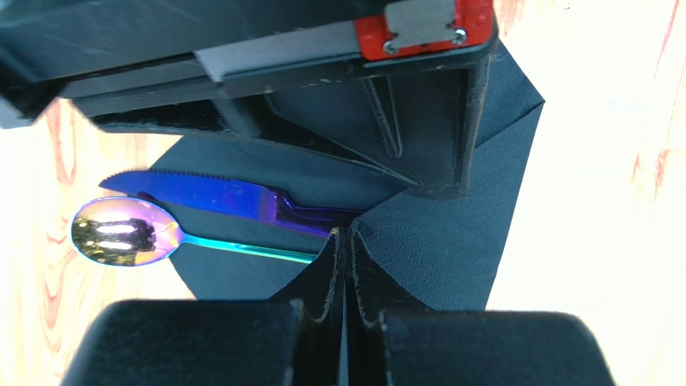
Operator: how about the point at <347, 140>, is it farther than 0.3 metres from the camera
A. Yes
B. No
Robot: B. No
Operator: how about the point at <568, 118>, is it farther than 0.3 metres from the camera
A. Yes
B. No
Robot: B. No
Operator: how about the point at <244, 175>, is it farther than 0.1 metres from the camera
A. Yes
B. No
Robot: A. Yes
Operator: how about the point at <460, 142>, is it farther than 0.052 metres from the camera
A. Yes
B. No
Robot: A. Yes
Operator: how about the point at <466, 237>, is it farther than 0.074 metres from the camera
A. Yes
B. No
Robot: A. Yes
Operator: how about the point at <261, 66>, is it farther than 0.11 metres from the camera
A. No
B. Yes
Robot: A. No
